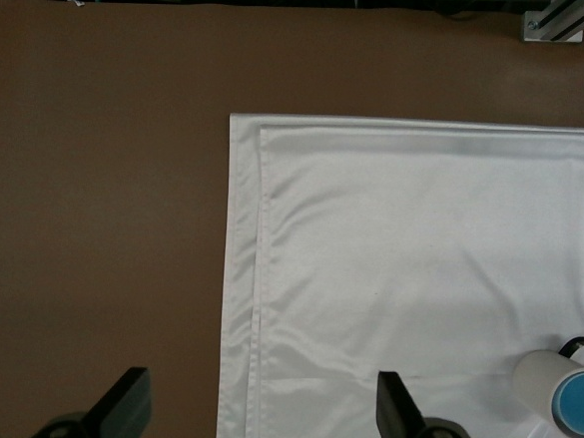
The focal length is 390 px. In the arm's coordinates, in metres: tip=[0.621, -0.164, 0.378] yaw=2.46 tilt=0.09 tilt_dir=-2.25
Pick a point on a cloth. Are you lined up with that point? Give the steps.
Cloth: at (395, 249)
Going straight down, the gripper lands at: (282, 287)
Error right in the image ≈ 0.160 m
Error up in the image ≈ 0.051 m
Image right, in the arm's axes = (cos(yaw), sin(yaw)) = (cos(2.46), sin(2.46)) = (-0.777, 0.630)
Image up, in the arm's axes = (-sin(yaw), cos(yaw)) = (-0.630, -0.777)
Move = error right × image right + error up × image up = 0.160 × (-0.777, 0.630) + 0.051 × (-0.630, -0.777) = (-0.156, 0.061) m
New position = tip + move = (0.621, -0.164) + (-0.156, 0.061) = (0.465, -0.103) m
Length of the move = √((-0.156)² + 0.061²) = 0.168 m
Lined up (within 0.02 m)? 0.168 ≥ 0.02, so no
